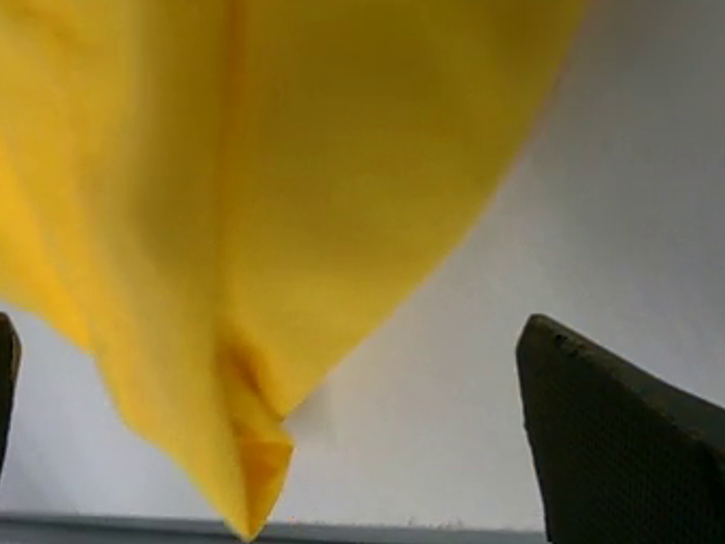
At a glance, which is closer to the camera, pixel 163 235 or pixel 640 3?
pixel 640 3

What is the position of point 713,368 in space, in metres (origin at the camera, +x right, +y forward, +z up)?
(0.068, 0.171, -0.019)

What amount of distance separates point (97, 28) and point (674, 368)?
15.1cm

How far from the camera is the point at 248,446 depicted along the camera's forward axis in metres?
0.261

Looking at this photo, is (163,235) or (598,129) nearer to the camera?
(598,129)

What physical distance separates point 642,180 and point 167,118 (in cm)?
10.8

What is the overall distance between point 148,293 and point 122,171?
0.038 meters

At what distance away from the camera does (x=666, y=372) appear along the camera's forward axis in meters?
0.179

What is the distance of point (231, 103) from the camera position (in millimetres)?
199

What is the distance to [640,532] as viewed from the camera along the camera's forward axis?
10.4 centimetres

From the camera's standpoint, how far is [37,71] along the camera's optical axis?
0.220 meters

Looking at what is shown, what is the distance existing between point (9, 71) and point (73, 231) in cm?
5.0

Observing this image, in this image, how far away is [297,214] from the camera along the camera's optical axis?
0.210m

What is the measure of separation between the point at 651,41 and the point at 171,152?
11.2 cm

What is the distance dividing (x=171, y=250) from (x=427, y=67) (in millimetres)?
89

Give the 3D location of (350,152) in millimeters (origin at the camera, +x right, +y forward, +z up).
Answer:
(-3, 194, 27)

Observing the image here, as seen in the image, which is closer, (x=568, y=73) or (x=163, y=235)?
(x=568, y=73)

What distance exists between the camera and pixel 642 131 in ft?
0.516

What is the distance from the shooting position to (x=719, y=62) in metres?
0.145

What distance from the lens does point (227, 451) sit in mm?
258

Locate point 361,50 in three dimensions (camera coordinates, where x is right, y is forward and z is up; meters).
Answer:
(-0.001, 0.176, 0.046)
